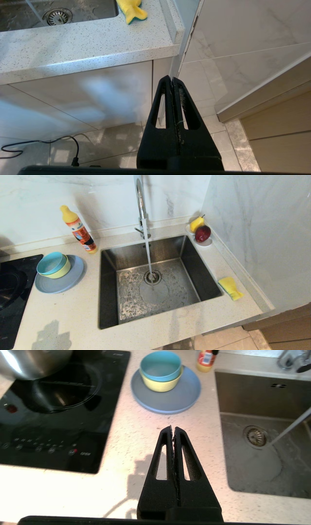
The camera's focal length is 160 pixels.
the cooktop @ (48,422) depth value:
39.4 cm
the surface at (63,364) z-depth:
48.1 cm
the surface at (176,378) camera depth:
42.6 cm
